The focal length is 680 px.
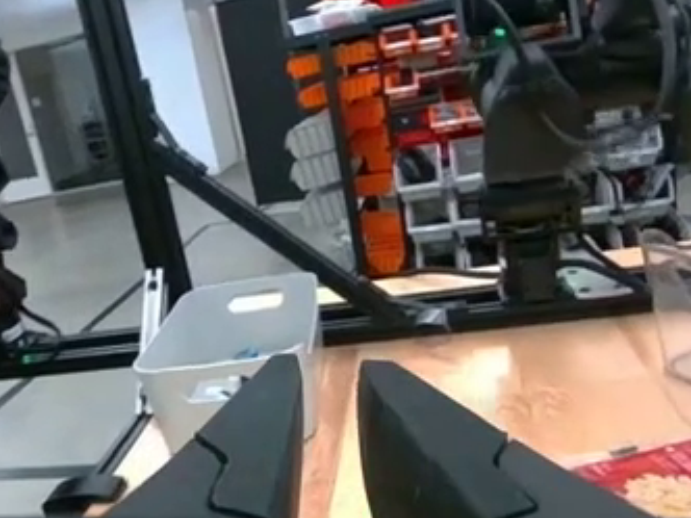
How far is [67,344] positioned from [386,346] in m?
0.38

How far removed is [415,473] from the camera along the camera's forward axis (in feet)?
0.26

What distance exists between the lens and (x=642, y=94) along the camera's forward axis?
1.600 ft

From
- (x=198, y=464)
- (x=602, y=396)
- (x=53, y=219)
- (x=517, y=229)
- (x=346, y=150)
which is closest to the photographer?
(x=198, y=464)

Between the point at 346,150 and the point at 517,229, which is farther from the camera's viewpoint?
the point at 346,150

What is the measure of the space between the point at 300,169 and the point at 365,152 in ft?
1.00

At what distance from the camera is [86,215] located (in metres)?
5.03

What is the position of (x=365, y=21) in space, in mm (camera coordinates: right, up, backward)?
(65, 895, -2571)

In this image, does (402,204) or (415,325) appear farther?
(402,204)

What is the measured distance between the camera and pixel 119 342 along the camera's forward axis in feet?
2.46

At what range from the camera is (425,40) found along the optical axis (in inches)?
97.68

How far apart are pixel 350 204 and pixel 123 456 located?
2.30m

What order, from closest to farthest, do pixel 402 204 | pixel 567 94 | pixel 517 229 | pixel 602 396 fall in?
1. pixel 567 94
2. pixel 602 396
3. pixel 517 229
4. pixel 402 204

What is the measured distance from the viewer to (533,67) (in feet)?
1.53

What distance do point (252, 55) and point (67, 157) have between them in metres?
1.88

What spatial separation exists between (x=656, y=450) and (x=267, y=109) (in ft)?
13.83

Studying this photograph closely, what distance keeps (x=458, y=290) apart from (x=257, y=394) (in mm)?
658

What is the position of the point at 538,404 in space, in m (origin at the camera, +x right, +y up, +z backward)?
(0.144, -0.111, -0.532)

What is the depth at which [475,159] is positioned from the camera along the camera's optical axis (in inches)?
92.72

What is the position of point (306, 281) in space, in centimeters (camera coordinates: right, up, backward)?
(-4.0, -2.3, -66.3)

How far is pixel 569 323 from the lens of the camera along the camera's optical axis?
66.1 centimetres

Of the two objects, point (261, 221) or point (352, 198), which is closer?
point (261, 221)

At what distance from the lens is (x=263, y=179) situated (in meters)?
4.54
